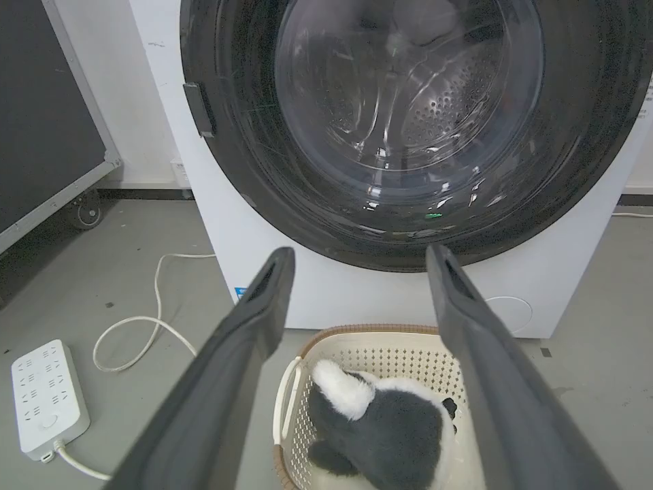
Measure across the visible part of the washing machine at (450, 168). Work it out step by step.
Actual size: about 59.4 cm
Edges: (186, 168), (630, 168)
Size in pixels = 630 - 186 = 444 px
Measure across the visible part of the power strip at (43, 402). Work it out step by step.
Actual size: about 11.4 cm
Edges: (15, 411), (80, 392)
Size in pixels = sqrt((80 - 15)^2 + (411 - 392)^2) = 68 px
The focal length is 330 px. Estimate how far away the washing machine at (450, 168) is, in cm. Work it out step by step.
Distance = focal length * actual size / size in pixels = 330 * 59.4 / 444 = 44.1 cm
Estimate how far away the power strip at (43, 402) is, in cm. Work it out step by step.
Distance = focal length * actual size / size in pixels = 330 * 11.4 / 68 = 55.3 cm
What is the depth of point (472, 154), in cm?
45.3
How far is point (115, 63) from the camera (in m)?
0.92
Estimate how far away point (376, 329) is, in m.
0.52
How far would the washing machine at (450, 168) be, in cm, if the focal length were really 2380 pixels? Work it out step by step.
Distance = focal length * actual size / size in pixels = 2380 * 59.4 / 444 = 318.4 cm
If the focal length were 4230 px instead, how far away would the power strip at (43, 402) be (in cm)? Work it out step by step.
Distance = focal length * actual size / size in pixels = 4230 * 11.4 / 68 = 709.1 cm
